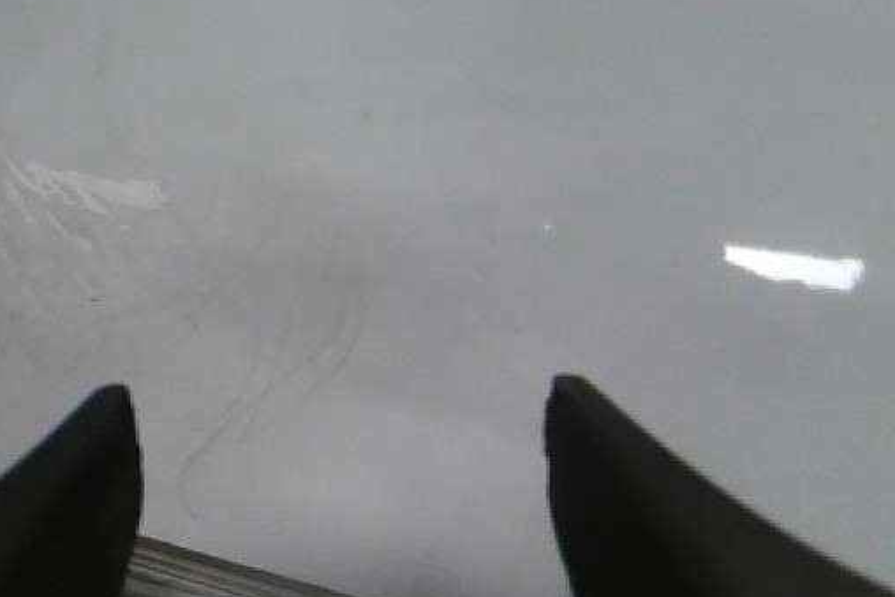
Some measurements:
Lining the jaws up with the bare board near <473, 67> requires a translation of 3.6 cm to the right and 2.7 cm up.
